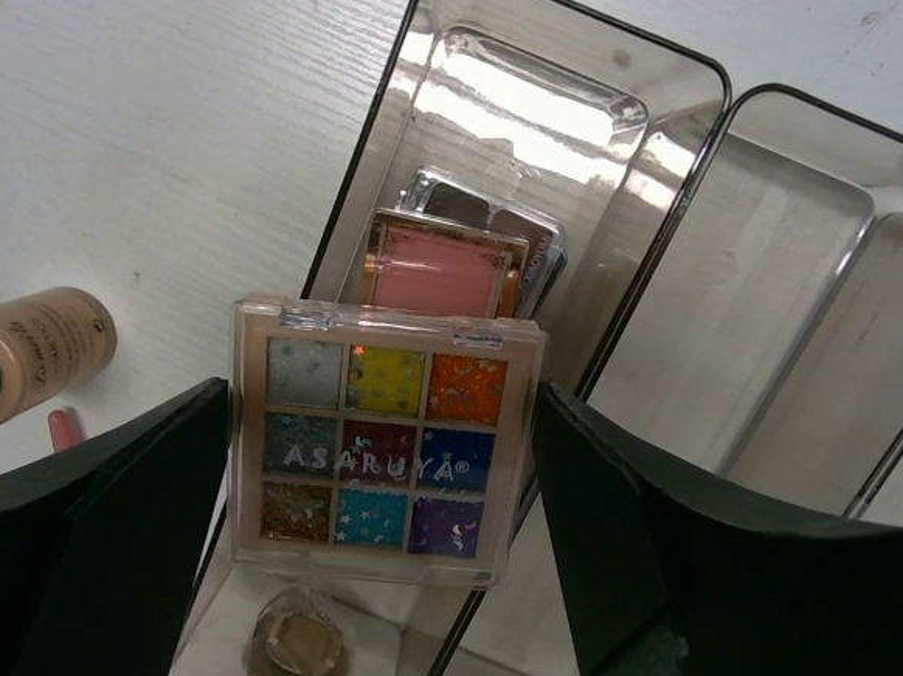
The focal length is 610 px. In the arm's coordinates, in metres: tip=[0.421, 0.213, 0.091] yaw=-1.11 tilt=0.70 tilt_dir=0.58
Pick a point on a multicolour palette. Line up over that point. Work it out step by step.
Multicolour palette: pixel (380, 430)
Spot straight below the gripper: (381, 394)
Gap right in the image ~ 0.002 m
Gap up in the image ~ -0.005 m
Image right, in the arm's axes = (cos(yaw), sin(yaw)) = (cos(-1.11), sin(-1.11)) = (0.445, -0.896)
Image up, in the arm's axes = (-sin(yaw), cos(yaw)) = (0.896, 0.445)
Move = gap right * image right + gap up * image up = 0.002 * (0.445, -0.896) + (-0.005) * (0.896, 0.445) = (-0.004, -0.004) m
Target = tip + move = (0.421, 0.213) + (-0.004, -0.004) = (0.417, 0.209) m
Distance to move = sqrt((-0.004)**2 + (-0.004)**2) = 0.006 m
Lined up to begin with (within 0.02 m)? 0.006 < 0.02, so yes
